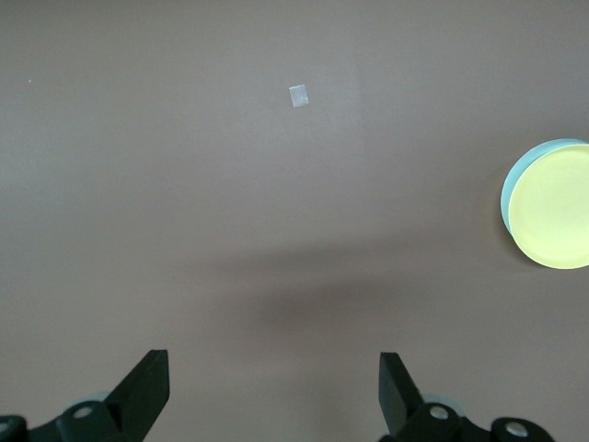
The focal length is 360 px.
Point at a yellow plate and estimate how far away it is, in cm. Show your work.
Location: (548, 203)
Endpoints: (548, 154), (548, 266)
Apparent size = 266 - 154 = 112 px
Actual size ≈ 16.8 cm
Distance = focal length · actual size / apparent size = 360 · 16.8 / 112 = 54.0 cm
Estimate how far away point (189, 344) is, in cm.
59.9
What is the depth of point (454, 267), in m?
0.564
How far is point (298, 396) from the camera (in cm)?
60.6
